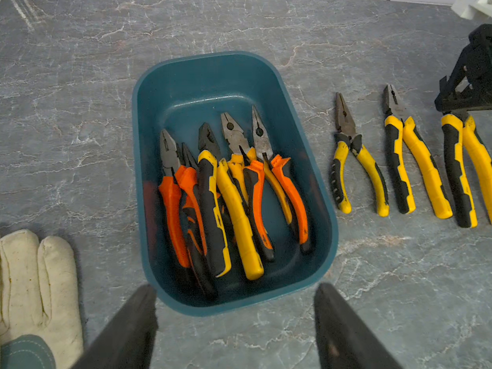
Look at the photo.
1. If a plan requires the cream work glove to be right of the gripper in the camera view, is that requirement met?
no
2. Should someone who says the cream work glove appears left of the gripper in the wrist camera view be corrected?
no
